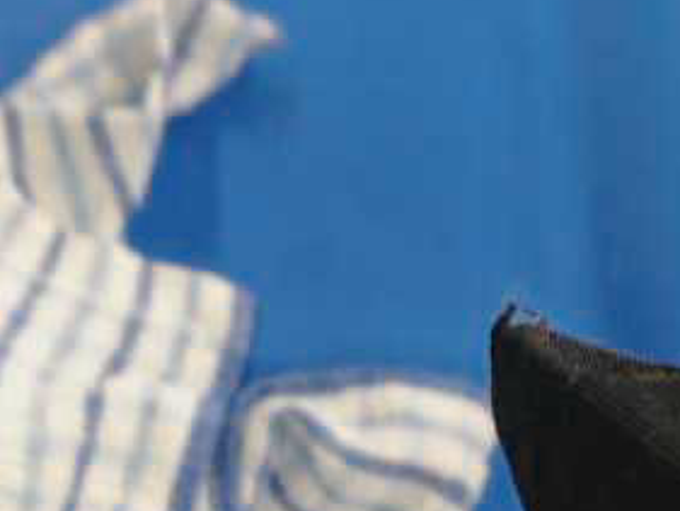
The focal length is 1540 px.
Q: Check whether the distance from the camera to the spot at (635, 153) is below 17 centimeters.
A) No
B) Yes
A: A) No
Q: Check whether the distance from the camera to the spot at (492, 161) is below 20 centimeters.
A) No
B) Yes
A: A) No
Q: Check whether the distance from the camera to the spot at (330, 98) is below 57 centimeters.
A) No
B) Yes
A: B) Yes
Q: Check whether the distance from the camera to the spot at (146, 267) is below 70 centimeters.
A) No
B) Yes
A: B) Yes
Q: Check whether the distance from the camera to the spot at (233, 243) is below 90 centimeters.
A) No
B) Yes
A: B) Yes
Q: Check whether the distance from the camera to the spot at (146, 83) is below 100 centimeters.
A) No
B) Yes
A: B) Yes
